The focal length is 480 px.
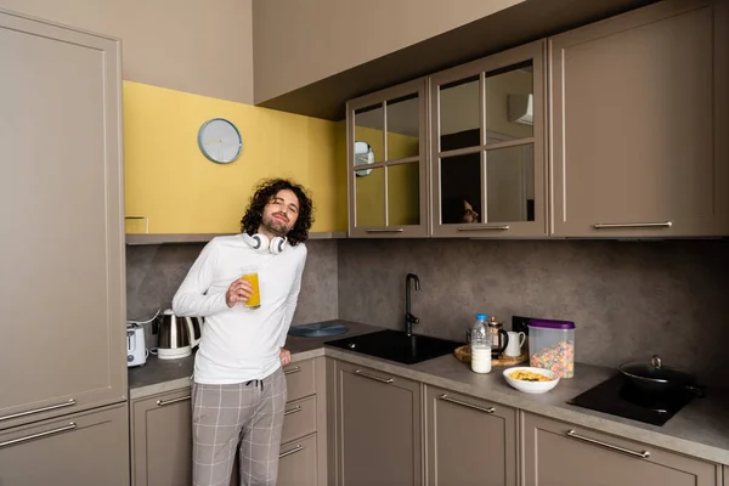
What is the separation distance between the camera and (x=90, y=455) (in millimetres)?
1780

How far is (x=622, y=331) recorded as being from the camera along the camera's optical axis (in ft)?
6.53

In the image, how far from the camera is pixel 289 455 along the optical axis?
2.42 meters

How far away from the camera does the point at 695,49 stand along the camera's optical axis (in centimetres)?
145

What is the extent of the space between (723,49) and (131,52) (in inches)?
91.8

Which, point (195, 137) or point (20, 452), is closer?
point (20, 452)

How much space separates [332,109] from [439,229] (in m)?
1.08

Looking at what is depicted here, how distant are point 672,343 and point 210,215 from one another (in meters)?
2.11

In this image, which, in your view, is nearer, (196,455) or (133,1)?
(196,455)

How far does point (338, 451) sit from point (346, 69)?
1878 mm

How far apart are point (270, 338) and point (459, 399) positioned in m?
0.79

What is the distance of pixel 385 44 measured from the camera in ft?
6.56

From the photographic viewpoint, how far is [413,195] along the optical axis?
2291mm

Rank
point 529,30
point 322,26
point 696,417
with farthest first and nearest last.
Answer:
point 322,26 → point 529,30 → point 696,417

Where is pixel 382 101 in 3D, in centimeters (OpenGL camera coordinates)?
(9, 71, -242)

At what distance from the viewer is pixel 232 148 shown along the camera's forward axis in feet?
8.27

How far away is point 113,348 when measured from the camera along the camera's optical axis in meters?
1.83

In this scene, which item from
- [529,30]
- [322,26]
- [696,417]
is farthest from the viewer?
[322,26]

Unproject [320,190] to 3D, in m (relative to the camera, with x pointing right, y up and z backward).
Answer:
(-0.27, 0.32, -2.92)

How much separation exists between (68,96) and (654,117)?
198 cm

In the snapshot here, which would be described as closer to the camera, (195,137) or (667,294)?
(667,294)

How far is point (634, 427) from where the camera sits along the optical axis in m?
1.44

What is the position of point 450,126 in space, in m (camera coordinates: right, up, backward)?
(0.38, 0.51, -2.13)
